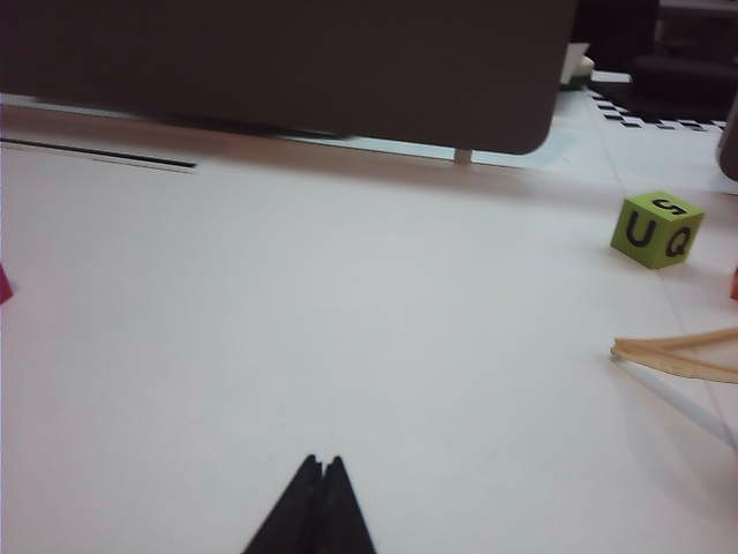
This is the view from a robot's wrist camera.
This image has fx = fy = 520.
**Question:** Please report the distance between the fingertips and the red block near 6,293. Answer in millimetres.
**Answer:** 415 millimetres

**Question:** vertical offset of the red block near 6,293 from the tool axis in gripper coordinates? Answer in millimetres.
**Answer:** down 142 millimetres

